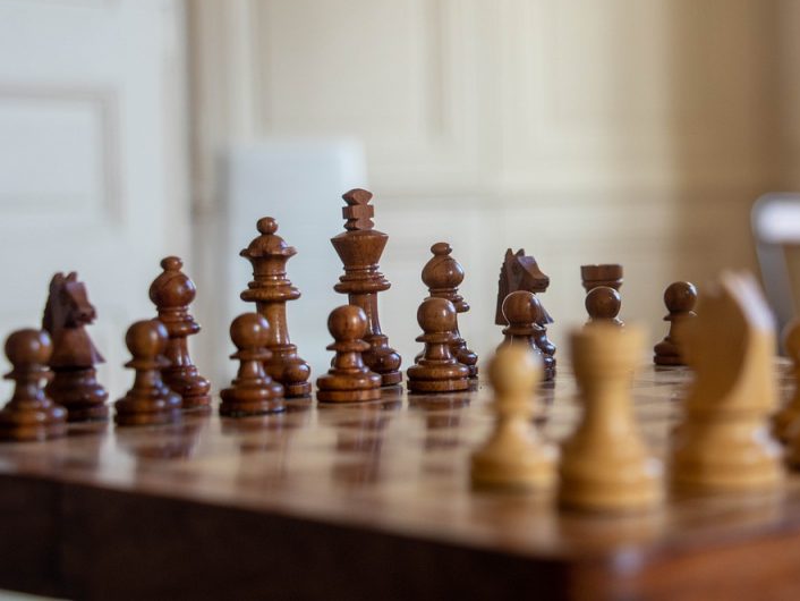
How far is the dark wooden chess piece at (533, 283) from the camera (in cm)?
120.8
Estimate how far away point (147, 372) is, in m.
1.069
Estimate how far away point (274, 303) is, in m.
1.141
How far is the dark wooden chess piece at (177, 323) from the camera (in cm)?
111.8
